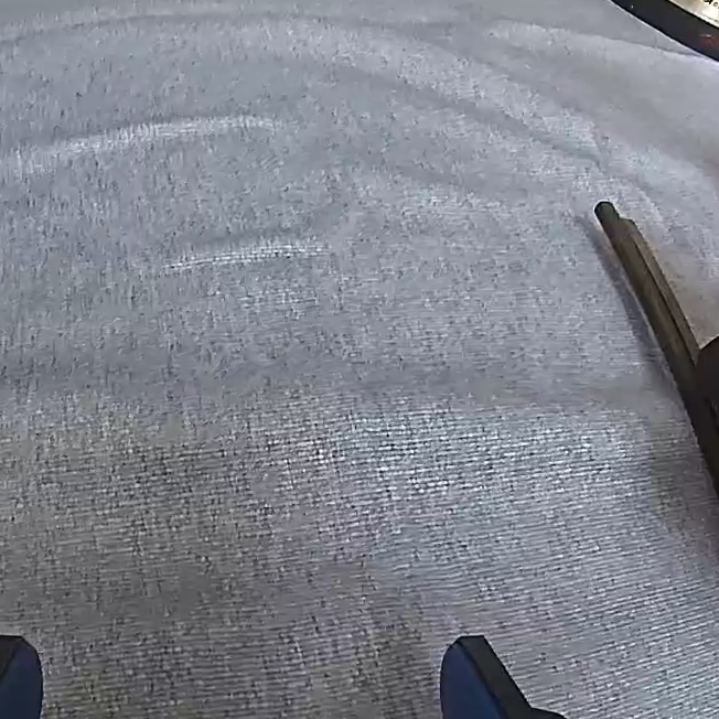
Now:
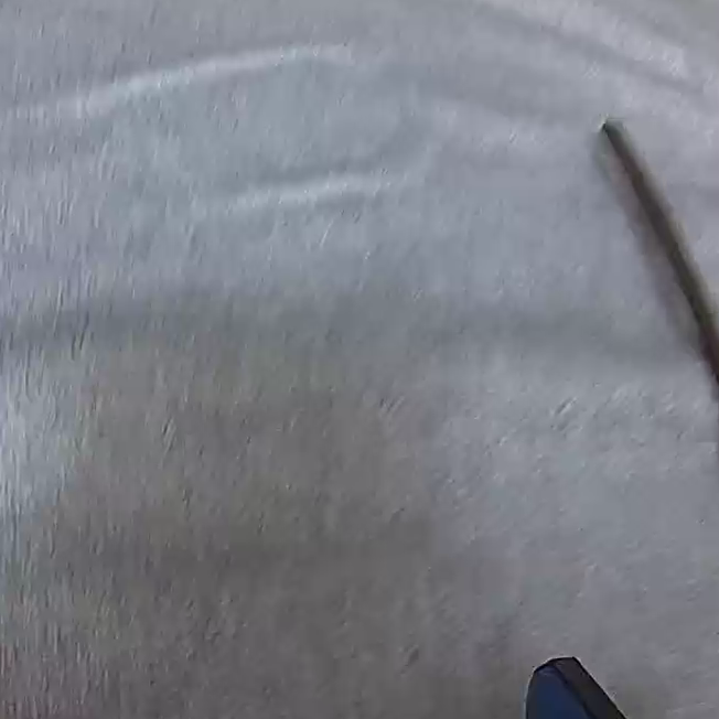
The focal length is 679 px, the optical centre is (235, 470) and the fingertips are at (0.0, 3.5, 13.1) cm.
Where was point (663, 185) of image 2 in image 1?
[575, 246]
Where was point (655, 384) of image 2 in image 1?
[571, 428]
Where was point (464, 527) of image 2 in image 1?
[402, 562]
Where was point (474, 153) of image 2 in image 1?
[396, 219]
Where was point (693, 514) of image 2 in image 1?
[614, 544]
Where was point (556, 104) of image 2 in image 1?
[471, 173]
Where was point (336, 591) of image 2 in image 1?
[285, 625]
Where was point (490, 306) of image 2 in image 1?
[414, 360]
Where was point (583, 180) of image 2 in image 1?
[497, 244]
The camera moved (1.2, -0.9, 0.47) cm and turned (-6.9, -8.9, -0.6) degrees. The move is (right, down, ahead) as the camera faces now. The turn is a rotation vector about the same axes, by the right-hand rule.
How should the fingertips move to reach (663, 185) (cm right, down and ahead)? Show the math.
Match in image 1: (575, 246)
Lens distortion: too large to triangulate
Depth by eye ~ 17.2 cm
Right of the camera ~ 13.8 cm
Down from the camera ~ -9.2 cm
Offset = (right, down, depth) - fingertips = (13.8, -9.2, 17.2) - (0.0, 3.5, 13.1) = (13.8, -12.7, 4.1) cm
Between the fingers? no
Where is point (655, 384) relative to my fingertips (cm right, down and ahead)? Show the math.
Match in image 1: (571, 428)
Lens distortion: too large to triangulate
Depth by eye ~ 14.9 cm
Right of the camera ~ 10.8 cm
Down from the camera ~ -2.2 cm
Offset = (right, down, depth) - fingertips = (10.8, -2.2, 14.9) - (0.0, 3.5, 13.1) = (10.8, -5.7, 1.8) cm
Between the fingers? no
